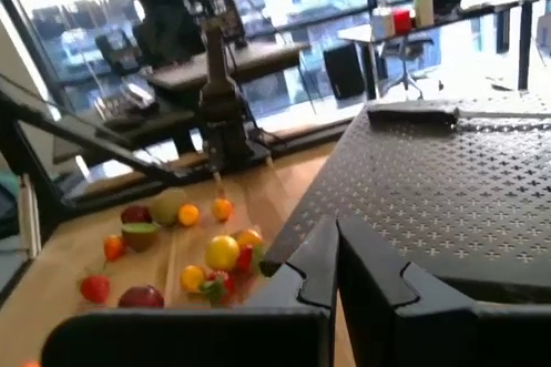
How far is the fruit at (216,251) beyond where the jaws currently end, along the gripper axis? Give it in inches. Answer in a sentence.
Only counting the approach direction, the fruit at (216,251) is forward of the fingertip plane by 10.9 inches.
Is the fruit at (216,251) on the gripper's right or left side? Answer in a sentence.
In this image, the fruit at (216,251) sits on the gripper's left.
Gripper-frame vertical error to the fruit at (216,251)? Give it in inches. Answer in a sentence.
The gripper's vertical error to the fruit at (216,251), expressed in its own frame, is 7.4 inches down.
